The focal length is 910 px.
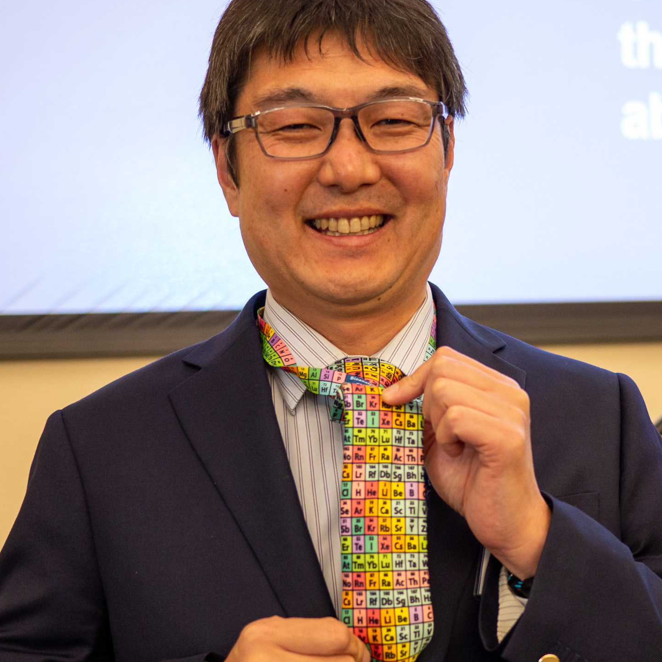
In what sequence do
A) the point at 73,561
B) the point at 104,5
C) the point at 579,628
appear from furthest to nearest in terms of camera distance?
the point at 104,5 > the point at 73,561 > the point at 579,628

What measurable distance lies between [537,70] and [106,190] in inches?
50.3

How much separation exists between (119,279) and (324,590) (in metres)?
1.54

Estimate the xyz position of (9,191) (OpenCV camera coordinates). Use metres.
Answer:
(-0.83, -0.36, 2.39)

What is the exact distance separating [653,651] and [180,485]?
610 mm

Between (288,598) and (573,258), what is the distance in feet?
6.00

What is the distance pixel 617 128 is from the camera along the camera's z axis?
106 inches

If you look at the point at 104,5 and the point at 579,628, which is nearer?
the point at 579,628

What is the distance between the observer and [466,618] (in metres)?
1.12

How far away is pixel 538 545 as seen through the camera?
1.02 m

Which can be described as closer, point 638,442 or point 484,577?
point 484,577

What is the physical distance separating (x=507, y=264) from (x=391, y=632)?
5.72 ft

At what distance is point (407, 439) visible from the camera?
110 centimetres

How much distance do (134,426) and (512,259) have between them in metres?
1.63

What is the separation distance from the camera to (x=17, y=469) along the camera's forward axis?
246 cm

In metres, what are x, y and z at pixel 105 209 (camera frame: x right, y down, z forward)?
(-0.60, -0.32, 2.44)

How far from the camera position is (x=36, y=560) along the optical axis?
1.18 m

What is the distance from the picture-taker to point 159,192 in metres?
2.47

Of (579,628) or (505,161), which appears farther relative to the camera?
(505,161)

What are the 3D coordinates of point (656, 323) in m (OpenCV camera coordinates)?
(0.98, -0.02, 2.71)

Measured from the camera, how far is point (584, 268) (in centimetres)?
268

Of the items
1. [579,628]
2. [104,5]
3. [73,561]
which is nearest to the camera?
[579,628]

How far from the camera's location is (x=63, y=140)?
241 cm
